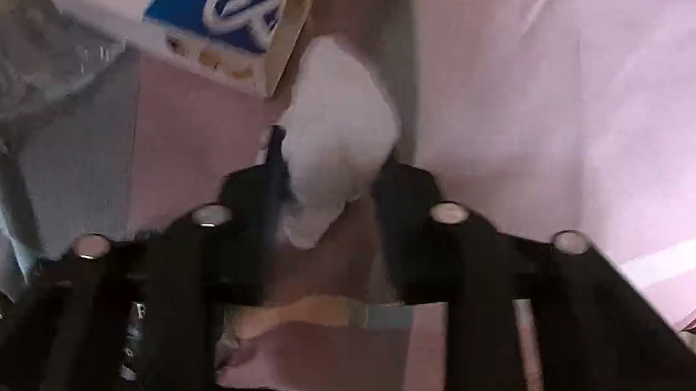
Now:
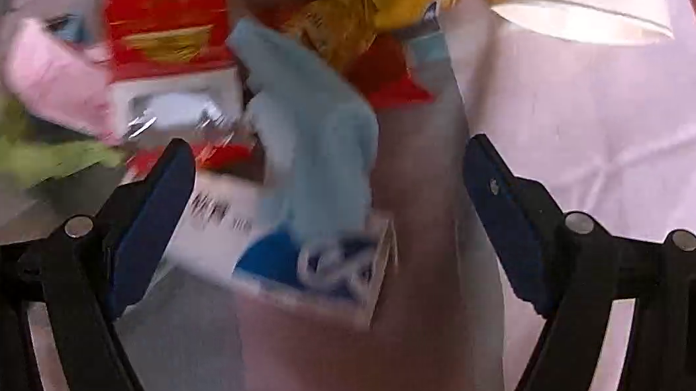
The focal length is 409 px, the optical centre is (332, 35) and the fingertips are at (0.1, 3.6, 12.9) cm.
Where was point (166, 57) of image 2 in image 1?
out of view
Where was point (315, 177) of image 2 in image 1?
out of view
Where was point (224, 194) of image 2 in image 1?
out of view
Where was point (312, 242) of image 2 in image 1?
out of view
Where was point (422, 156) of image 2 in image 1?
out of view
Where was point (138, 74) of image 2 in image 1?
out of view
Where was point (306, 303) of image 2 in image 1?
[210, 60]
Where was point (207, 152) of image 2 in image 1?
out of view
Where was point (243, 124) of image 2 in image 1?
out of view
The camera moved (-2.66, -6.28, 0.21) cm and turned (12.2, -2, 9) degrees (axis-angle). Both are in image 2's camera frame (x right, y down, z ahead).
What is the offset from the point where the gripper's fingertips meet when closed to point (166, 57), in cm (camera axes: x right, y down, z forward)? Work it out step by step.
Match in image 1: out of view, so can't triangulate
Depth ~ 16.3 cm
Right of the camera ~ -7.0 cm
Down from the camera ~ 0.9 cm
From the fingertips = (right, down, depth) - fingertips = (-7.0, 0.9, 16.3) - (0.1, 3.6, 12.9) = (-7.1, -2.7, 3.4) cm
Between the fingers? no
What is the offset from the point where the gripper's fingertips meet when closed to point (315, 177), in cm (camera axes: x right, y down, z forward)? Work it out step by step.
Match in image 1: out of view, so can't triangulate
Depth ~ 13.2 cm
Right of the camera ~ -0.6 cm
Down from the camera ~ 4.8 cm
From the fingertips = (right, down, depth) - fingertips = (-0.6, 4.8, 13.2) - (0.1, 3.6, 12.9) = (-0.7, 1.2, 0.3) cm
Between the fingers? maybe
